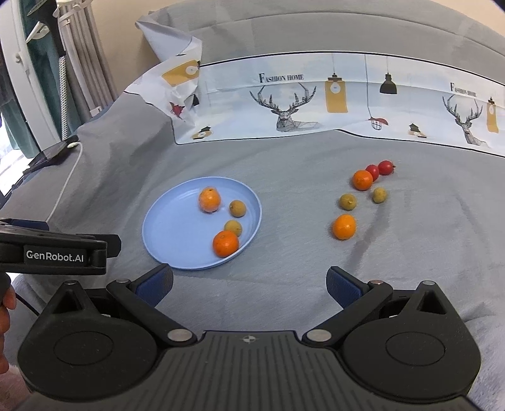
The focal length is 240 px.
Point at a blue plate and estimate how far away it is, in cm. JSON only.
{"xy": [170, 234], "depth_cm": 36.8}
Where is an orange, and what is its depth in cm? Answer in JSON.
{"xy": [344, 227], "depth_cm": 31.9}
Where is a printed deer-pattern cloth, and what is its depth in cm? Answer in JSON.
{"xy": [316, 101], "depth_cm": 60.9}
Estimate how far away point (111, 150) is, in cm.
37.5
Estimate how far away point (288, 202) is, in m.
0.40
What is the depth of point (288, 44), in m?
0.53
